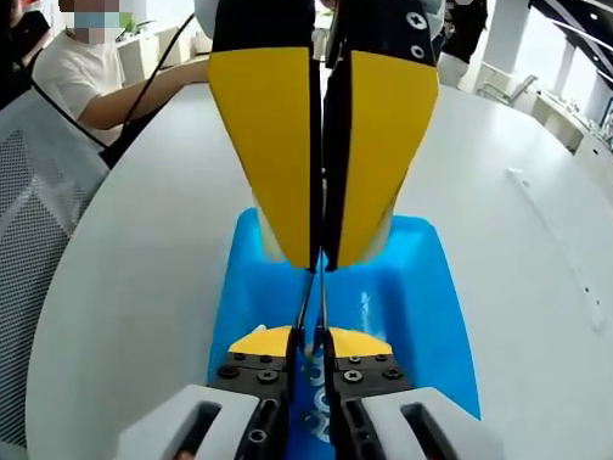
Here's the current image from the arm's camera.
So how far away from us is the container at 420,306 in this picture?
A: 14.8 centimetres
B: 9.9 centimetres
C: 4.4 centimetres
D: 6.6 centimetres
A
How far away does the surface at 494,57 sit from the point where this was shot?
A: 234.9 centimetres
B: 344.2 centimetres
A
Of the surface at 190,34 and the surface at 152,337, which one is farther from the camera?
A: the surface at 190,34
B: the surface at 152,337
A
